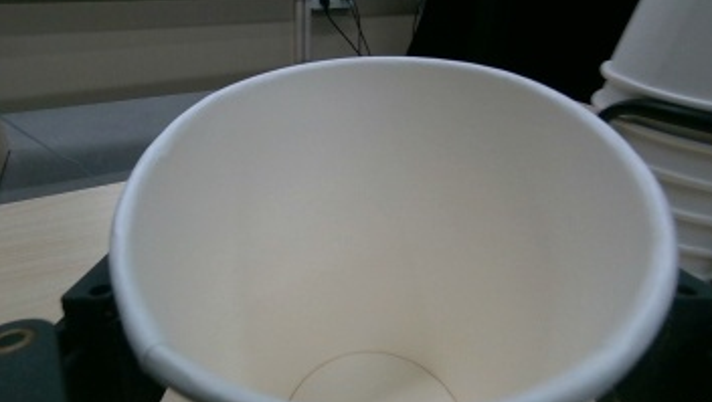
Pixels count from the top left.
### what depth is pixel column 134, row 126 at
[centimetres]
About 181.6 cm.

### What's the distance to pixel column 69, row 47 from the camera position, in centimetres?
Its depth is about 129.6 cm.

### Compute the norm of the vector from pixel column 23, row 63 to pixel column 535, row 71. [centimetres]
The distance is about 153.4 cm.

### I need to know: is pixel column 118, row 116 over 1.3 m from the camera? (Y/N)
Y

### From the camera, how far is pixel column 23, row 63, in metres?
That's 1.257 m.

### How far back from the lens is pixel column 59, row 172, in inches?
61.3 in from the camera.

